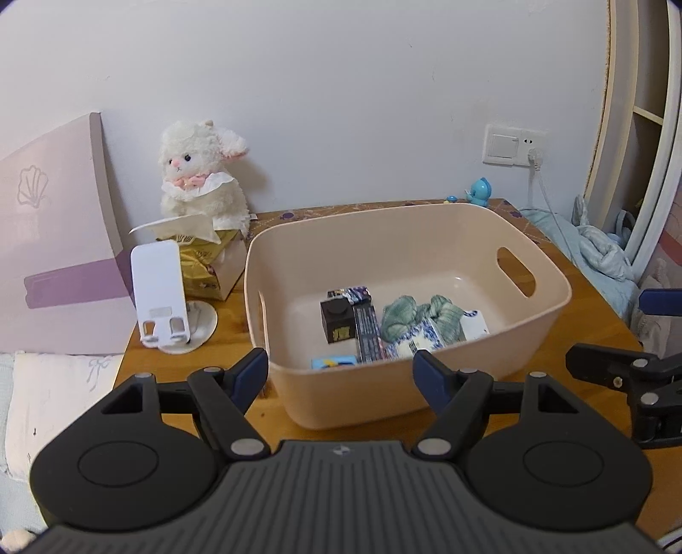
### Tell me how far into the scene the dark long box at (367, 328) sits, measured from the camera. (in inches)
13.8 in

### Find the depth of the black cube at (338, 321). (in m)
0.337 m

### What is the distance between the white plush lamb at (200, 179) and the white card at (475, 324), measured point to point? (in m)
0.440 m

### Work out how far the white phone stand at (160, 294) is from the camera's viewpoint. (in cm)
31.5 cm

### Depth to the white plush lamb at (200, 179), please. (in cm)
45.0 cm

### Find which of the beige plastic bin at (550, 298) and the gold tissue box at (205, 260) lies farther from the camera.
the gold tissue box

